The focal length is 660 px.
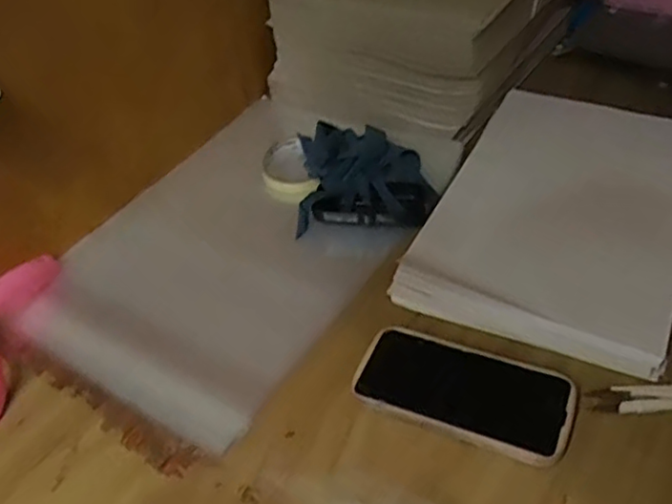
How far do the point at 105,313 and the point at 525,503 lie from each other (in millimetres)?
389

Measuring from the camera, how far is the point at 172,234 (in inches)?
26.30

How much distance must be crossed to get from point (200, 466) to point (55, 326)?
0.21 m

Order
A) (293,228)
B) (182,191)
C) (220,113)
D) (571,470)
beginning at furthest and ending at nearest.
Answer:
1. (220,113)
2. (182,191)
3. (293,228)
4. (571,470)

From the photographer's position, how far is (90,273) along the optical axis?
2.095 feet

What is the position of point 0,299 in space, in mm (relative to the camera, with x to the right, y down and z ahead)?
(-290, 41, 575)

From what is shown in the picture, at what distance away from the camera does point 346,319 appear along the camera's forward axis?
22.74 inches

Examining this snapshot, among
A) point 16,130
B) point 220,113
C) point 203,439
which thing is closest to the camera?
point 203,439

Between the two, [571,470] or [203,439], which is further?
[203,439]

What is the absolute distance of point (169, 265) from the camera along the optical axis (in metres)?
0.64

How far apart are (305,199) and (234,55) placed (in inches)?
9.49

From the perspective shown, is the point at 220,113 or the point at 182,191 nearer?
the point at 182,191

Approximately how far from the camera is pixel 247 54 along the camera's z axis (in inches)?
31.96

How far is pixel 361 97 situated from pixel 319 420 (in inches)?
16.28

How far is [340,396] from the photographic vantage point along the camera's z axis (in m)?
0.52

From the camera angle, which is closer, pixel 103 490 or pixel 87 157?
pixel 103 490

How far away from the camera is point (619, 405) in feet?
1.61

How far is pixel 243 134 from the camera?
814 millimetres

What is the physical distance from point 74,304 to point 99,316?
0.105 ft

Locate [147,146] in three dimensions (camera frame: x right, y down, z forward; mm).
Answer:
(-212, -118, 746)

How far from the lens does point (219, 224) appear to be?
680mm

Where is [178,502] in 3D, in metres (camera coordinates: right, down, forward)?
(-0.112, 0.177, 0.470)

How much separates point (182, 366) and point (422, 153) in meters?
0.37
